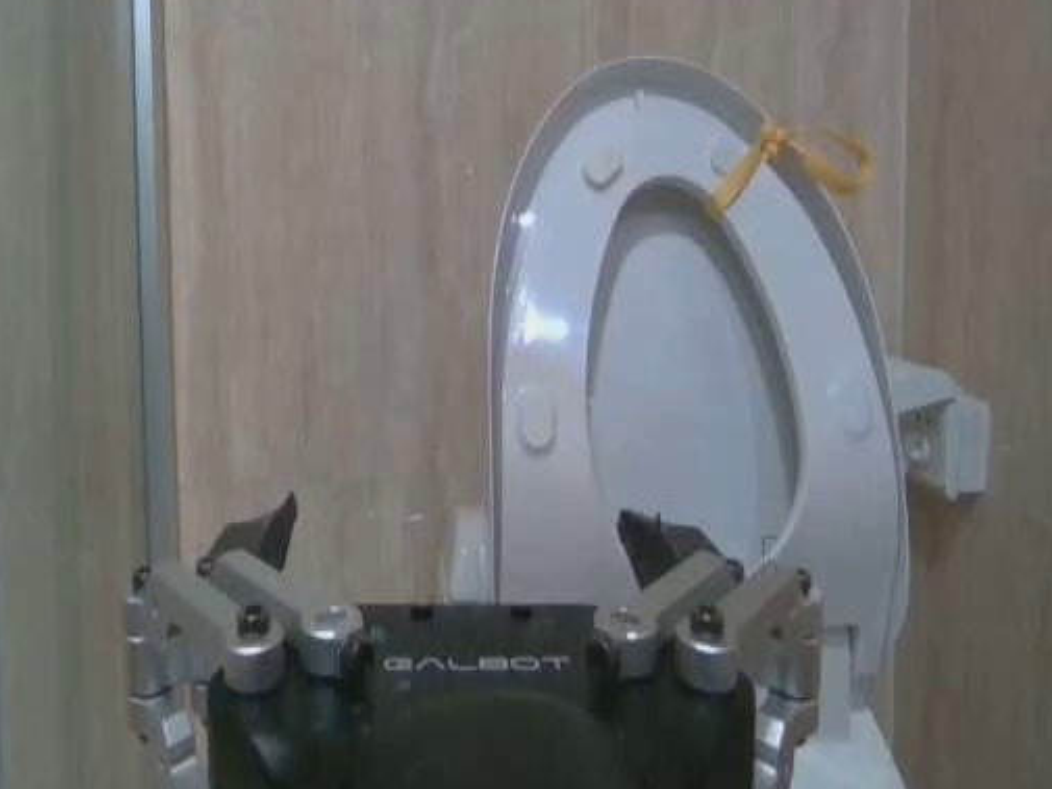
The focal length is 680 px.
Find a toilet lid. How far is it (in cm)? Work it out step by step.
Position in the image: (688, 359)
Edges: (492, 365), (882, 365)
Span in pixels = 882 - 492 = 390 px
True span ~ 36.7 cm
Depth = focal length * true span / span in pixels = 680 * 36.7 / 390 = 64.0 cm
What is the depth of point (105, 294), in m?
0.861
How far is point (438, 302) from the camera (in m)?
0.959
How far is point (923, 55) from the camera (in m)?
0.958
